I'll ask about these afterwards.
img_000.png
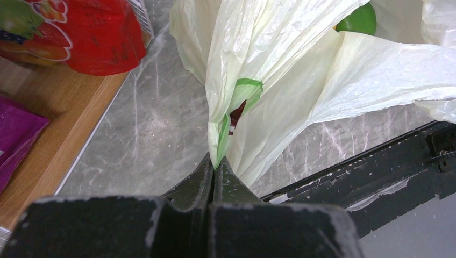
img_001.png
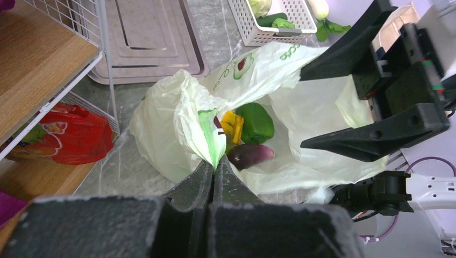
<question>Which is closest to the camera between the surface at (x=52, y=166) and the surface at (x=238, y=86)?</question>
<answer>The surface at (x=238, y=86).</answer>
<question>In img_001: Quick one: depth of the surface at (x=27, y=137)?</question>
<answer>293 mm.</answer>
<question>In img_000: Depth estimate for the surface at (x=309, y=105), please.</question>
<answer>180 mm.</answer>
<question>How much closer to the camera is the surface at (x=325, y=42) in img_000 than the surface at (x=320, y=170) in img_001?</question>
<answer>176 mm.</answer>
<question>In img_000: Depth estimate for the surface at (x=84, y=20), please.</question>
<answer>207 mm.</answer>
